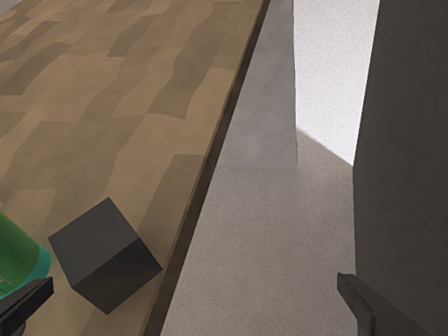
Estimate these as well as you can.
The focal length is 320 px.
Find the distance between the spot at (280, 175) and the cube seen at (103, 257).
A: 1158mm
B: 820mm
A
is the cube seen at (103, 257) more distant from the lens than the spot at (252, 14)
A: No
B: Yes
A
What is the depth value of the spot at (263, 104)?
A: 1101mm
B: 1552mm
A
What depth would a depth sensor at the camera report for the spot at (69, 57)?
A: 301mm
B: 180mm
C: 502mm
D: 839mm
C
